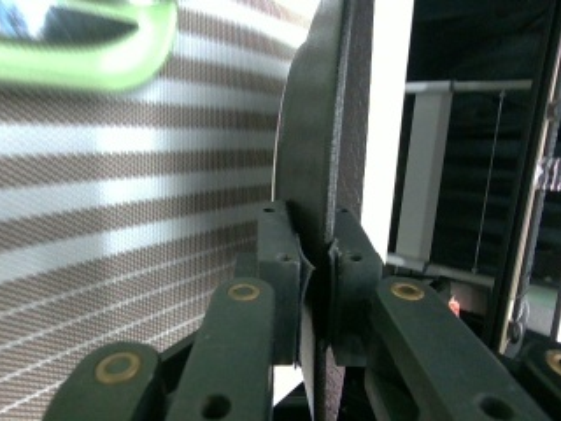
From where the picture was taken, the plate at (321, 132) is about 89 millimetres away.
Looking at the surface at (518, 234) and the surface at (374, 104), the camera sits closer to the surface at (374, 104).
Along the camera's viewing axis, the surface at (323, 260) is 86 millimetres out.
From where the picture was taken, the surface at (470, 165) is about 1520 millimetres away.
Taking depth into account, the plate at (321, 132) and the surface at (323, 260) are 29 millimetres apart.
